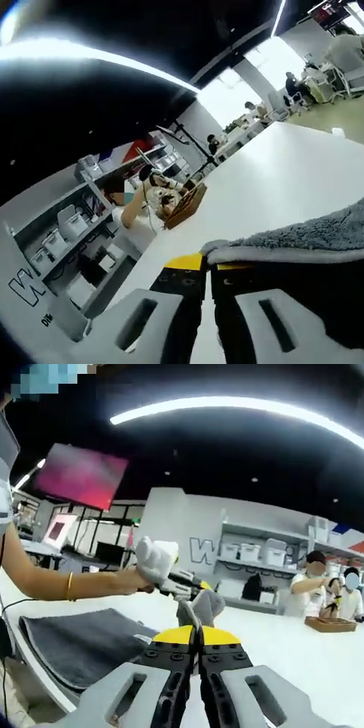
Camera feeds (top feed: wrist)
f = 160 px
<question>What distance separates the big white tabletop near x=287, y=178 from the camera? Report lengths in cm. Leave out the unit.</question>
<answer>39.7</answer>
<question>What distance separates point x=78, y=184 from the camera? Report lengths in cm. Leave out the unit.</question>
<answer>255.7</answer>
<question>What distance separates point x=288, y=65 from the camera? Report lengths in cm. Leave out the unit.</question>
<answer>343.5</answer>
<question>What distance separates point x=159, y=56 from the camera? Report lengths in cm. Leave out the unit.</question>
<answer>273.0</answer>
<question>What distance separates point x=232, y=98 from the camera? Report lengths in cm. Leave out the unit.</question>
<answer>480.6</answer>
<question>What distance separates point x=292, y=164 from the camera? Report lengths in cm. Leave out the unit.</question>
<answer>43.1</answer>
